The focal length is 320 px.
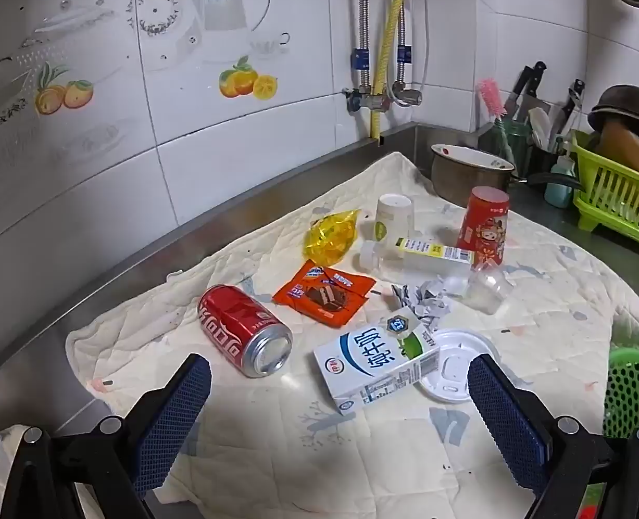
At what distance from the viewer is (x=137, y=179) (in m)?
0.317

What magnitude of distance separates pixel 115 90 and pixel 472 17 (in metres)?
0.719

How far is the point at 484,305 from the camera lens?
1.268ft

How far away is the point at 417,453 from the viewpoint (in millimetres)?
244

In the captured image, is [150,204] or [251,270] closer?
[150,204]

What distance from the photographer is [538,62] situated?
1.996ft

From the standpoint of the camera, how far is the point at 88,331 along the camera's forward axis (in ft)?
0.883

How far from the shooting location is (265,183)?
0.470 m

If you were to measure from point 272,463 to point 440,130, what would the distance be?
2.557ft

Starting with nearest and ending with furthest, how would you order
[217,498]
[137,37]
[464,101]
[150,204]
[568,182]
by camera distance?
1. [217,498]
2. [137,37]
3. [150,204]
4. [568,182]
5. [464,101]

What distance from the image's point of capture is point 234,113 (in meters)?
0.387

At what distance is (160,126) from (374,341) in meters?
0.331

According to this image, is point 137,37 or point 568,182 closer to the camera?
point 137,37

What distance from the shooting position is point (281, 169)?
49.2 centimetres

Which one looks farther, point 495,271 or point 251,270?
point 251,270

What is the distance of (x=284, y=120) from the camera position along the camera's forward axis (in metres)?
0.457

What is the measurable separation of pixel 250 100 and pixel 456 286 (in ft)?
1.236

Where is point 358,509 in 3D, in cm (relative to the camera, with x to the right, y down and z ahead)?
(2.9, 20.9, 20.7)

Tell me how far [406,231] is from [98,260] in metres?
0.417

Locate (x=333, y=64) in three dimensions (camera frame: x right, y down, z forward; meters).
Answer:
(0.019, -0.340, 0.487)

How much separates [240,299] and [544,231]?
56.1 cm

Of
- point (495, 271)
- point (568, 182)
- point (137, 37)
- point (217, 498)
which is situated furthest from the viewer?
point (568, 182)

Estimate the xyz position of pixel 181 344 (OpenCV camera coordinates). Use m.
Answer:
(-0.169, 0.103, 0.357)
